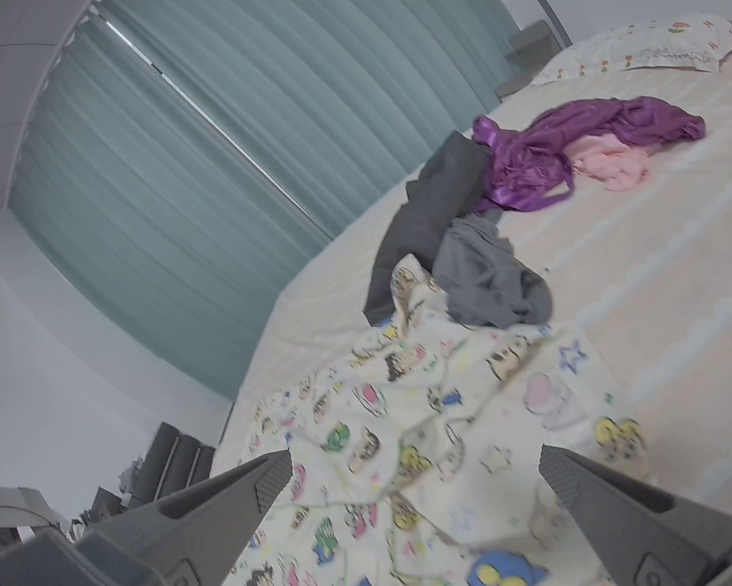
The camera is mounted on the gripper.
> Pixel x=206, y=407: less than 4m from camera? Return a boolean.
true
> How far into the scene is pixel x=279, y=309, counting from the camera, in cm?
Pixel x=279, y=309 sits about 117.0cm away.
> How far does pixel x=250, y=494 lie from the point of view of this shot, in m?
0.064m or so.
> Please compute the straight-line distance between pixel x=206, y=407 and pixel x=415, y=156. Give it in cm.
The distance is about 239.4cm.
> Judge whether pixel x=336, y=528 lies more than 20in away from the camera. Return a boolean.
false
